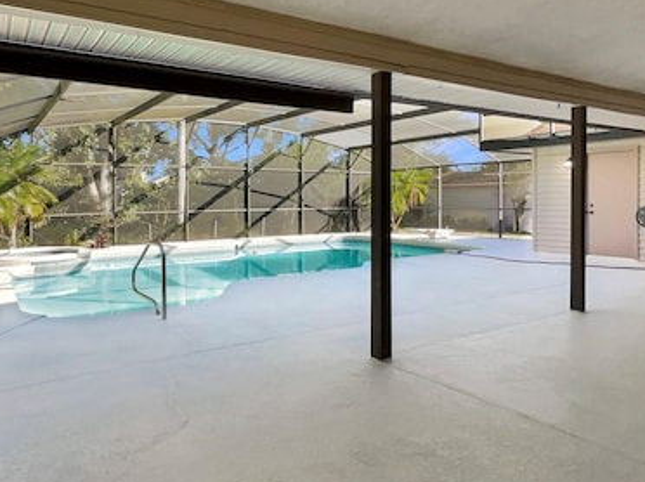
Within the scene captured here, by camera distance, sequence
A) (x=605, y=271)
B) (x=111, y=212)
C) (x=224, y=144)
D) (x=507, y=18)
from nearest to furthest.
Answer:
(x=507, y=18) → (x=605, y=271) → (x=111, y=212) → (x=224, y=144)

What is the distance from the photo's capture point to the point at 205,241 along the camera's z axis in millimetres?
13263

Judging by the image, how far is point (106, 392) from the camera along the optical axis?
11.1 ft

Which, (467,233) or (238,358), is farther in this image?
(467,233)

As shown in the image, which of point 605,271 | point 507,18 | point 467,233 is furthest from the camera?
point 467,233

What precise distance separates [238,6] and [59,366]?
3.04 m

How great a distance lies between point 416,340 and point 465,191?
1459 centimetres

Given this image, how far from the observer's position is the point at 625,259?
11.4 metres

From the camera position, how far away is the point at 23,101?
6.89 meters

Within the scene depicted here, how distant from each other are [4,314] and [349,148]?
12669 millimetres

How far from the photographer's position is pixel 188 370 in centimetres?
390

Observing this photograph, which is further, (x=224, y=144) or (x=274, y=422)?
(x=224, y=144)

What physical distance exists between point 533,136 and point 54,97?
1054cm

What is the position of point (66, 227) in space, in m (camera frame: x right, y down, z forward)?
(-6.19, -0.32, 11.45)

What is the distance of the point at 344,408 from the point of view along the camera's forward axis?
335 centimetres

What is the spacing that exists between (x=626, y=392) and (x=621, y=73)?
386 centimetres

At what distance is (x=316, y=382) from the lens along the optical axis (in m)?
3.77

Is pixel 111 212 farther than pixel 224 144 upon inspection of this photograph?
No

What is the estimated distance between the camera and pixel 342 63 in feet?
12.9

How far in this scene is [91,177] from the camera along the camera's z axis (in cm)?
1184

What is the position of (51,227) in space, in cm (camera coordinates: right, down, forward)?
(-647, -31, 1123)

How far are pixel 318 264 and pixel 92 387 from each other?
8.91m

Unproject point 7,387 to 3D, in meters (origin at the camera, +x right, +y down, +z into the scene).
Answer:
(-2.24, 1.04, 3.37)
